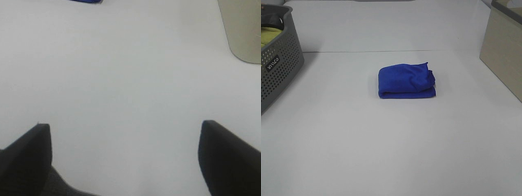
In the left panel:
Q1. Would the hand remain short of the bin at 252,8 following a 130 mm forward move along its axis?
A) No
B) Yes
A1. B) Yes

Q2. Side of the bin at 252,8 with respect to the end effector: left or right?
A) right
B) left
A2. A) right

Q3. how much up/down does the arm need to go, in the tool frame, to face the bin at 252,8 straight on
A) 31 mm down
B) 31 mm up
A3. B) 31 mm up

